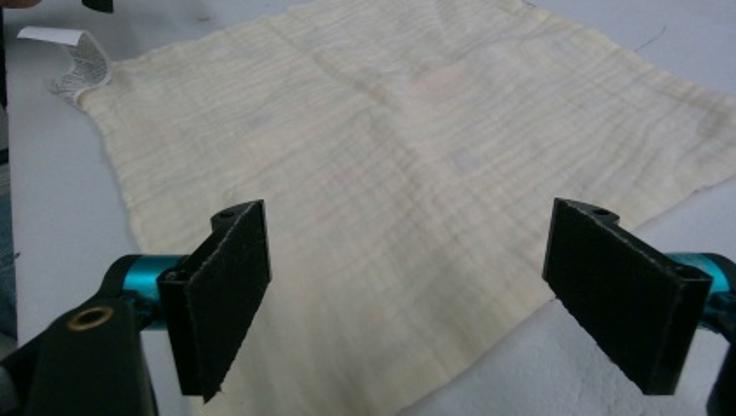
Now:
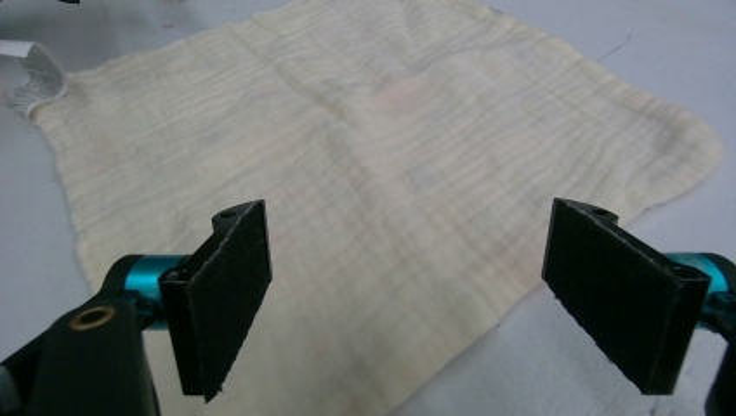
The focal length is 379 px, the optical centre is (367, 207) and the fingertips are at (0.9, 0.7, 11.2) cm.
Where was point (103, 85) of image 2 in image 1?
[145, 73]
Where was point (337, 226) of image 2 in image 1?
[387, 203]
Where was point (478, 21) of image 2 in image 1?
[511, 14]
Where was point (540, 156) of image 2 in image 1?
[583, 141]
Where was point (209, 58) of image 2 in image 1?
[246, 48]
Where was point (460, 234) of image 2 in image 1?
[511, 212]
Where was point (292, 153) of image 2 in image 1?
[336, 136]
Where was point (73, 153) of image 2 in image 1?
[121, 136]
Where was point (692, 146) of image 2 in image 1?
out of view
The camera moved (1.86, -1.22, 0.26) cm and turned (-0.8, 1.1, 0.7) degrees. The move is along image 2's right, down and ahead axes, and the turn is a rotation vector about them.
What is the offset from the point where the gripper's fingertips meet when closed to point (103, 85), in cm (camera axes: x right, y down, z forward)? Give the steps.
Same point in image 1: (145, 73)
Lens distortion: small
With the camera's turn undone = (145, 73) rotated by (0.8, -1.1, -0.7) degrees = (132, 68)
Parallax in x = 132 - 103 = 29 px
Pixels from centre = 132 - 367 = -235 px
Depth = (focal length * move right - pixels from centre * move ahead) / parallax = (379 * 1.86 - (-235) * 0.26) / 29 = (704.94 - (-61.1)) / 29 = 766.04 / 29 = 26.4 cm
Right of the camera ≈ -18.6 cm
Down from the camera ≈ -8.6 cm
Offset = (right, down, depth) - fingertips = (-18.6, -8.6, 26.4) - (0.9, 0.7, 11.2) = (-19.5, -9.3, 15.2) cm
Would closing now pinch that exact spot? no
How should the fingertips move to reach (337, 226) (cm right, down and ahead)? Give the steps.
Same point in image 1: (387, 203)
Lens distortion: small
With the camera's turn undone = (387, 203) rotated by (0.8, -1.1, -0.7) degrees = (380, 198)
Parallax in x = 380 - 337 = 43 px
Pixels from centre = 380 - 367 = 13 px
Depth = (focal length * move right - pixels from centre * move ahead) / parallax = (379 * 1.86 - 13 * 0.26) / 43 = (704.94 - 3.38) / 43 = 701.56 / 43 = 16.3 cm
Right of the camera = (x - centre x) * depth / focal length = (337 - 367) * 16.3 / 379 = -1.3 cm
Down from the camera = (y - centre y) * depth / focal length = (226 - 207) * 16.3 / 379 = 0.8 cm
Offset = (right, down, depth) - fingertips = (-1.3, 0.8, 16.3) - (0.9, 0.7, 11.2) = (-2.2, 0.1, 5.1) cm
Would closing now pinch that exact spot? no
